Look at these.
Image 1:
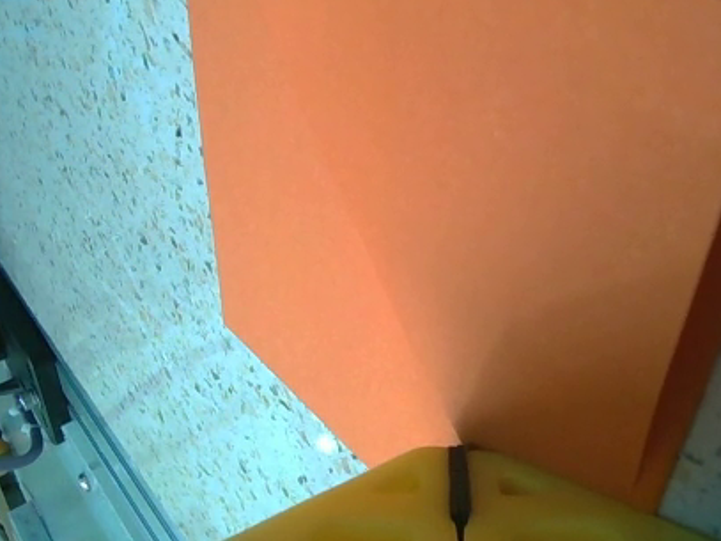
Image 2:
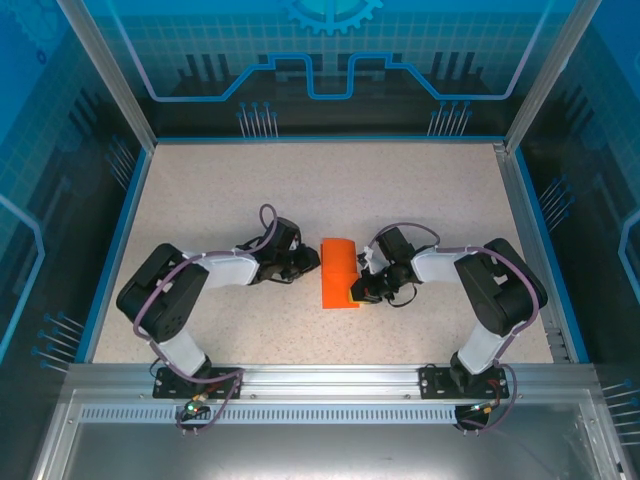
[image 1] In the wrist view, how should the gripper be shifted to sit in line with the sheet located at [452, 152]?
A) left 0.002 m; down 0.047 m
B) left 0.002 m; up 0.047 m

B

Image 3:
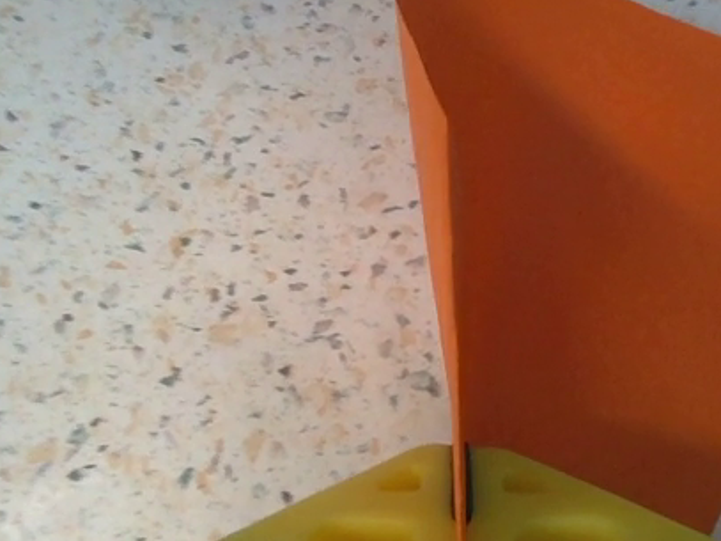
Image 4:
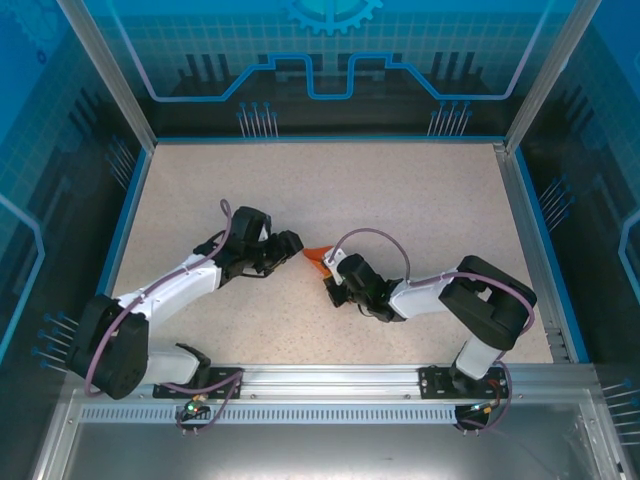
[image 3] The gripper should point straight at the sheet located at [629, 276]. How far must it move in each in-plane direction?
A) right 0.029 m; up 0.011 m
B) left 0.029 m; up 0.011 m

A

